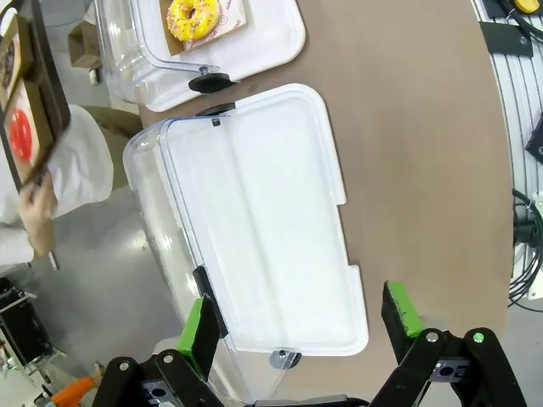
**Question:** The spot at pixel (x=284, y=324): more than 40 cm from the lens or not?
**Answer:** yes

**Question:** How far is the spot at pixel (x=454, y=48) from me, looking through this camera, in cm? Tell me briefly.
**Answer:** Its depth is about 32.7 cm.

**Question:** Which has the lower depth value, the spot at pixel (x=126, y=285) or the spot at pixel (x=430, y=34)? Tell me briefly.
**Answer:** Going with the spot at pixel (x=430, y=34).

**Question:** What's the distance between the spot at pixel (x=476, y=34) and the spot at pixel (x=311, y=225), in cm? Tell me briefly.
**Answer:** Estimated: 38.2 cm.

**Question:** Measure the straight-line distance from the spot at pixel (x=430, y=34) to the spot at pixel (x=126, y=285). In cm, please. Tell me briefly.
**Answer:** Close to 244.1 cm.

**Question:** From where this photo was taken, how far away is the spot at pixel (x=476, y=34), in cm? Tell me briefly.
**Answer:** I'd estimate 30.7 cm.

